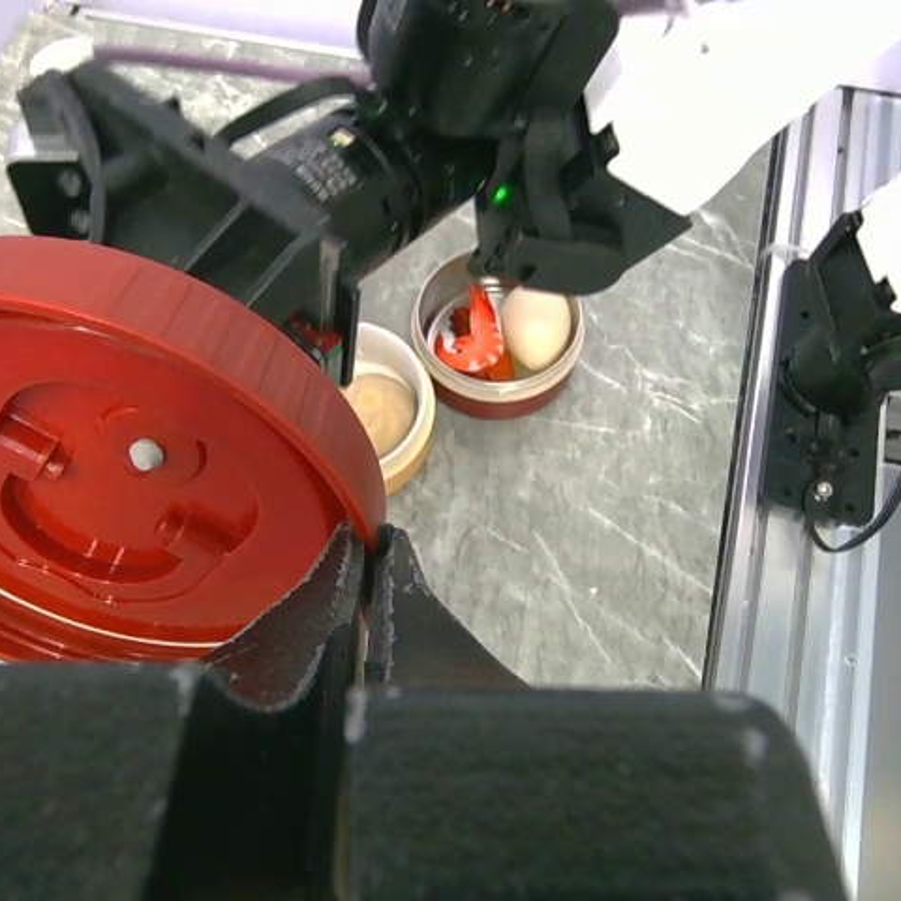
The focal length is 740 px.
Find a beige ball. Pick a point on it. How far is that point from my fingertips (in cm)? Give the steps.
Where the fingertips would meet: at (377, 542), depth ≈ 14.9 cm
Beige ball: at (381, 402), depth ≈ 47.5 cm
Forward = object depth − fingertip depth = 47.5 − 14.9 = 32.6 cm
Right of the fingertips ≈ -1.0 cm
Down from the fingertips ≈ -5.2 cm
Distance = √(forward² + right² + down²) = √(32.6² + (-1.0)² + (-5.2)²) = 33.0 cm
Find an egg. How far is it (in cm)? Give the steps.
Position in the image: (535, 318)
Edge pixels: (503, 329), (571, 329)
Size in pixels = 571 − 503 = 68 px
True size ≈ 4.5 cm
Distance = focal length × true size / size in pixels = 740 × 4.5 / 68 = 49.0 cm
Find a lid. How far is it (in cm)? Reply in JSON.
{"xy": [77, 458], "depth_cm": 14.9}
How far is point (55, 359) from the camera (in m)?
0.127
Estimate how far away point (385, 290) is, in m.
0.563
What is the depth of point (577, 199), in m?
0.276
